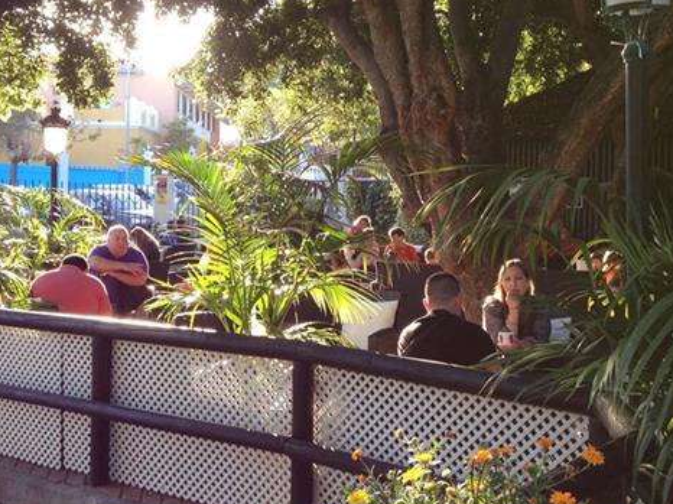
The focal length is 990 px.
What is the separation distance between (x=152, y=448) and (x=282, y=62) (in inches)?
475

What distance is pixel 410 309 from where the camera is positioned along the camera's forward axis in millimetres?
10544

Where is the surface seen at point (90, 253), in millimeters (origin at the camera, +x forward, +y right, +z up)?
(8688, -2172, -13)

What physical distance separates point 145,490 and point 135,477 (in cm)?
10

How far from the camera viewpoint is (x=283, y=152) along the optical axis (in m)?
5.78

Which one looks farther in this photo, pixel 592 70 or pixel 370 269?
pixel 592 70

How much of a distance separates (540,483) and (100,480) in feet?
10.9

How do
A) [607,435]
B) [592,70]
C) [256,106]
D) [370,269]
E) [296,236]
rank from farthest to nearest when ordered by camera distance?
[256,106] → [592,70] → [370,269] → [296,236] → [607,435]

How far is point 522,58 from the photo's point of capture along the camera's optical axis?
58.0 ft

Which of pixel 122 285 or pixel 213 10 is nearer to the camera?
pixel 122 285

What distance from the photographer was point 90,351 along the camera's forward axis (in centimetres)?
545

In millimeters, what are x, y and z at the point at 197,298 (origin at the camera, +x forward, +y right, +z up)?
(5424, -765, -253)

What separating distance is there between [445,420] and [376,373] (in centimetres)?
36

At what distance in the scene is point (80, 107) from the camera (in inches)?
592

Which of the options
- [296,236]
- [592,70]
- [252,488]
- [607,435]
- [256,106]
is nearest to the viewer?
[607,435]

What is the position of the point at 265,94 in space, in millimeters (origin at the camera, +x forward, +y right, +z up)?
(17661, -1284, 2828)

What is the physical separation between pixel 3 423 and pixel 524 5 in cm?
645

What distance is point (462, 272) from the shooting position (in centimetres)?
950

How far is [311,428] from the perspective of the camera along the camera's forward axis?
452 centimetres

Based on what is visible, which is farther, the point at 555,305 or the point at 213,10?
the point at 213,10

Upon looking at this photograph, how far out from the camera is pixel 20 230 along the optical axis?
878 cm

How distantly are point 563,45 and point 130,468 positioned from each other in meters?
13.4

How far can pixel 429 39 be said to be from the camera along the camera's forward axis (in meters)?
9.34
